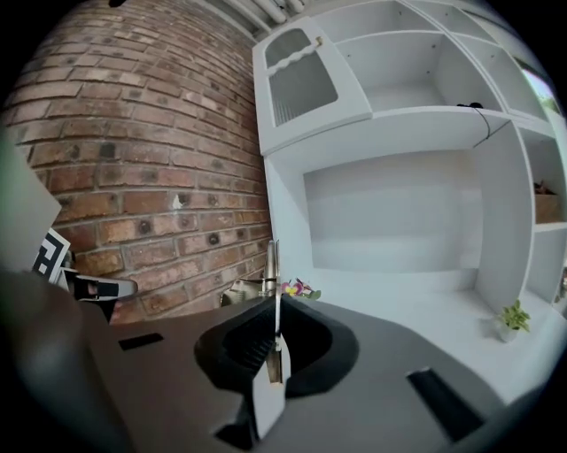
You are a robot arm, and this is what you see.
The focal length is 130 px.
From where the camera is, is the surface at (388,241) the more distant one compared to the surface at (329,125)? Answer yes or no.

yes

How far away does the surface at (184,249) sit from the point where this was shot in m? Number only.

0.285

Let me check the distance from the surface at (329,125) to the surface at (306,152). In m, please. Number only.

0.123

